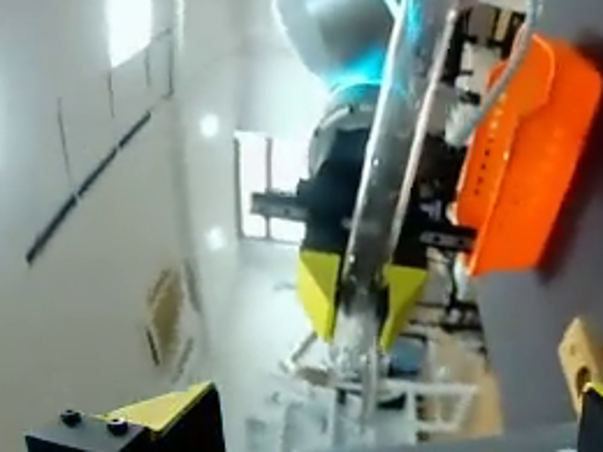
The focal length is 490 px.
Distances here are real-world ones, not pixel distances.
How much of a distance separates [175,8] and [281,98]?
89.24 inches

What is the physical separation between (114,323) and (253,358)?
248.2cm

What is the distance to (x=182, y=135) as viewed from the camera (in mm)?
4254

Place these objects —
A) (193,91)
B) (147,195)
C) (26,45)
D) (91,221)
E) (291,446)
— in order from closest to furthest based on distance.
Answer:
(26,45), (91,221), (147,195), (193,91), (291,446)

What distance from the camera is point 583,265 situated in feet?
1.449

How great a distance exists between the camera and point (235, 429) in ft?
16.047

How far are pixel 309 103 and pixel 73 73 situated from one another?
3.507 m

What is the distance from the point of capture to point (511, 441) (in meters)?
0.379

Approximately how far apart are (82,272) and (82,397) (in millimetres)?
829

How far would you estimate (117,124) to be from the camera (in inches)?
125.31

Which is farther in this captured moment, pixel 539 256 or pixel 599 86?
pixel 539 256

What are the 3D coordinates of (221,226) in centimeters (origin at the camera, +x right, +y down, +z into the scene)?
(-97.7, 0.4, 595.7)

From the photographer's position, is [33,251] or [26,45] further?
[33,251]

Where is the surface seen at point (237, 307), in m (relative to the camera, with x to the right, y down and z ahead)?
(-0.837, 1.037, 6.275)

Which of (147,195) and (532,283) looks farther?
(147,195)

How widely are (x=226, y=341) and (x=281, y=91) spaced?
9.975 ft

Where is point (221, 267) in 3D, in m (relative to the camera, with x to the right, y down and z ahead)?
(-1.016, 0.524, 6.164)

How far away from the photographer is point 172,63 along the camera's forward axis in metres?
3.890

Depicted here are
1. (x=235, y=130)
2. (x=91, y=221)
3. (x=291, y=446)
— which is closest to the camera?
(x=91, y=221)

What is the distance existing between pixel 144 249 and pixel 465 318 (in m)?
2.623

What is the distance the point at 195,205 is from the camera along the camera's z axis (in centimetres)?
487.4

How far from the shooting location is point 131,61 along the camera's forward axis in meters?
3.207

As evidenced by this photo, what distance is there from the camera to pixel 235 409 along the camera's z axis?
16.716ft
